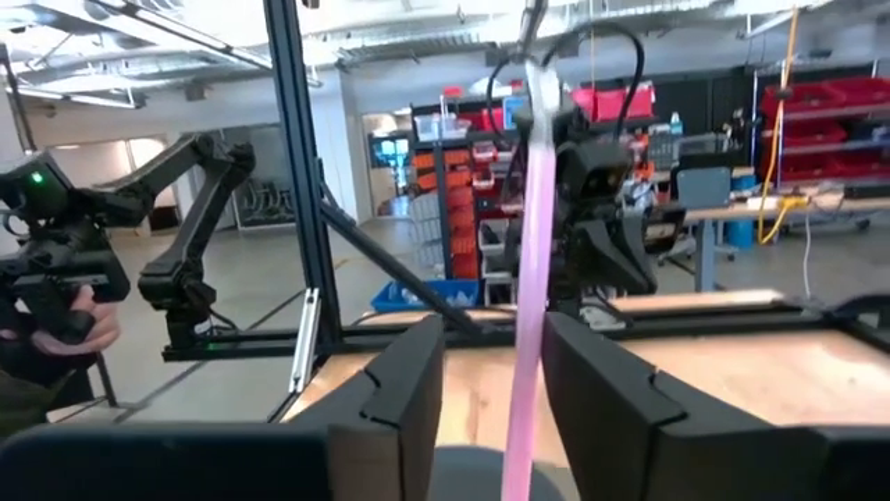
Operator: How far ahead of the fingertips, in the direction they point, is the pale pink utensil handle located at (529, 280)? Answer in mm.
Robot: 13 millimetres.
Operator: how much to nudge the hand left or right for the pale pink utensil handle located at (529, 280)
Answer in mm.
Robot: Right: 11 millimetres.
